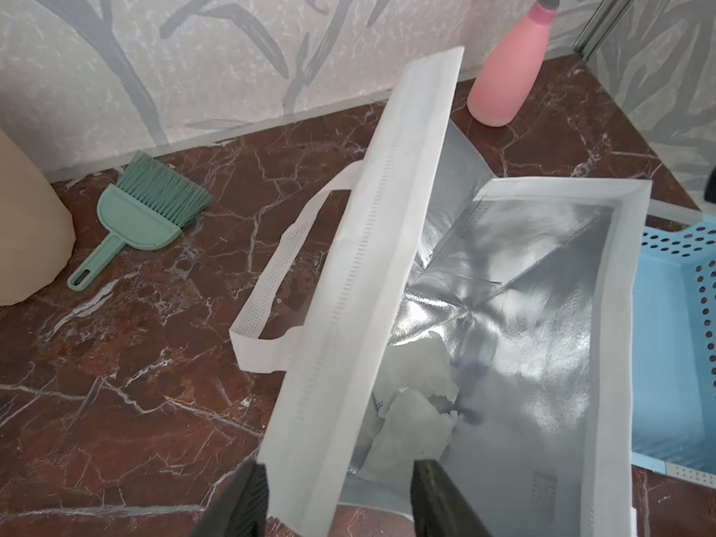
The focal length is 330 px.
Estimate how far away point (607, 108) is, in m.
0.58
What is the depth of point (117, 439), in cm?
35.9
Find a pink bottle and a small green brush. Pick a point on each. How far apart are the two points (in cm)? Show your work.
Pink bottle: pixel (506, 74), depth ≈ 48.2 cm
Small green brush: pixel (140, 217), depth ≈ 44.1 cm
Difference in the image plane ≈ 55.1 cm
Depth difference = 48.2 − 44.1 = 4.1 cm
Total distance = √(difference in the image plane² + depth difference²) = √(55.1² + 4.1²) = 55.3 cm
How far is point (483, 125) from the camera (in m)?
0.55
